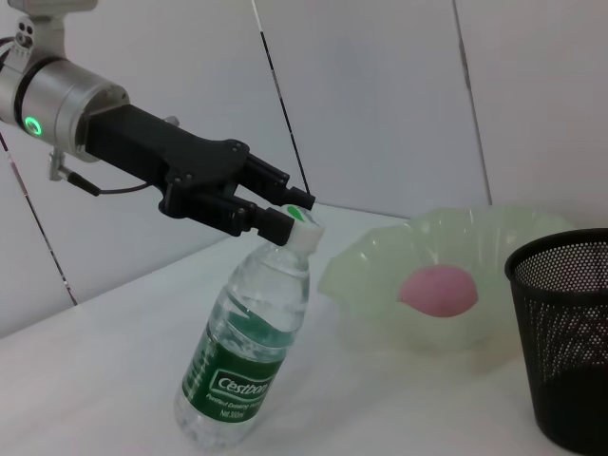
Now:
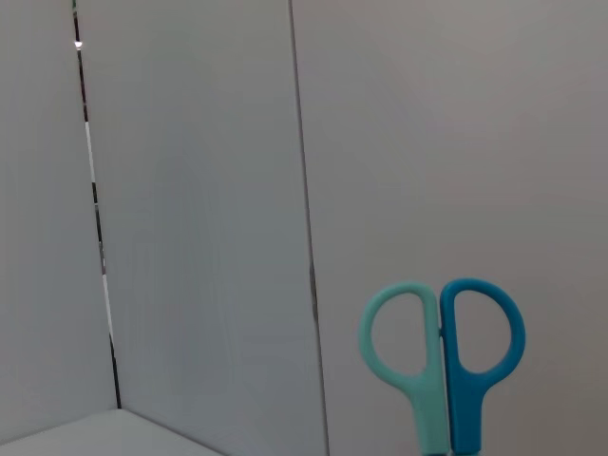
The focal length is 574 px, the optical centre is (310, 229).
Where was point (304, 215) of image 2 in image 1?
out of view
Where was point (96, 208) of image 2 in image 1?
[263, 42]
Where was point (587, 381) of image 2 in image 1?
out of view
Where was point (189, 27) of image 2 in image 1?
out of view
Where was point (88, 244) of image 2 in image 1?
[263, 74]
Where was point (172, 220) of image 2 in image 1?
[331, 34]
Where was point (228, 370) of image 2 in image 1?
[398, 149]
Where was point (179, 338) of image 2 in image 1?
[352, 135]
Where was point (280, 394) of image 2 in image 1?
[445, 156]
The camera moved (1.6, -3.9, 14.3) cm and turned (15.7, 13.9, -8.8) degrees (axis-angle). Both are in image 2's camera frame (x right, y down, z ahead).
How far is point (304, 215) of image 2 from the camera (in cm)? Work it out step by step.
Match in image 1: out of view, so can't triangulate
Depth ~ 48.3 cm
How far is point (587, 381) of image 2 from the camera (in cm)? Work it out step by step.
Match in image 1: out of view, so can't triangulate
Depth ~ 32.5 cm
